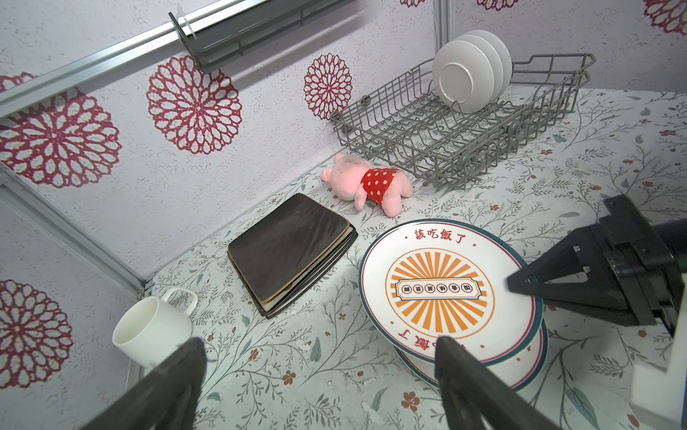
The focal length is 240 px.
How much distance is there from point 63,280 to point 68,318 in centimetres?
8.5

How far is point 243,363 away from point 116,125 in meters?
0.542

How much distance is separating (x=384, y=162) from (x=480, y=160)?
0.220m

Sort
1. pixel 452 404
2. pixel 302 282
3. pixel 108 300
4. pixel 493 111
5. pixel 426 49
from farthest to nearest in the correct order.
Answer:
pixel 426 49 → pixel 493 111 → pixel 108 300 → pixel 302 282 → pixel 452 404

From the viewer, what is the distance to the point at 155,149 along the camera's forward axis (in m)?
0.582

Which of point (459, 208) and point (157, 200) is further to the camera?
point (157, 200)

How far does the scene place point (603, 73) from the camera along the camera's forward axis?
0.579 metres

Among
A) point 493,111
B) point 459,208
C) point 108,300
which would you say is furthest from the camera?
point 493,111

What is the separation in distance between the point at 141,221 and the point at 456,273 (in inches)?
28.22

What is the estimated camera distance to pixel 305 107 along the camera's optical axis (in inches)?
28.54

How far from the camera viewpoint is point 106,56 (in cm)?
46.1

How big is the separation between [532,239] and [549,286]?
18.1 cm

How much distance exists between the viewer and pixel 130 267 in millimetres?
653

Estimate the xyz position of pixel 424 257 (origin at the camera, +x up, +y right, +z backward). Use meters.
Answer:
(-0.054, 0.131, -0.308)

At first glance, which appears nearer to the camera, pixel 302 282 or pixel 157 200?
pixel 302 282

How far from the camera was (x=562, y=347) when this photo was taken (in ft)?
0.871

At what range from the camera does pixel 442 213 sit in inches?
18.01

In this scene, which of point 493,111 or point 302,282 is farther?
point 493,111

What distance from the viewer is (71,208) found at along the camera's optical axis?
546mm

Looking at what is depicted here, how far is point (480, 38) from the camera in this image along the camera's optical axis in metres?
0.558

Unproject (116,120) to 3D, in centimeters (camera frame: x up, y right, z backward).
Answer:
(19.0, -45.2, -52.6)

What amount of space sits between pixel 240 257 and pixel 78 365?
0.321m

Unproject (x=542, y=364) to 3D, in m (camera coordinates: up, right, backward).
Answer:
(-0.152, 0.237, -0.257)
